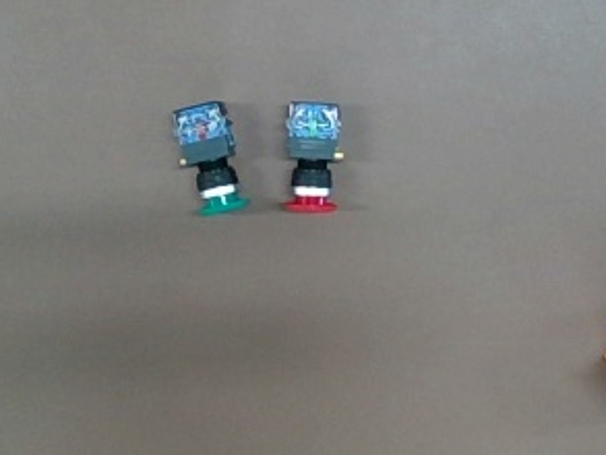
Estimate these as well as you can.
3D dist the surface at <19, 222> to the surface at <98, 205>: 6.3 centimetres
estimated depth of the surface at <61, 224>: 62.1 centimetres
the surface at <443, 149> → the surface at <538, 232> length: 9.4 centimetres
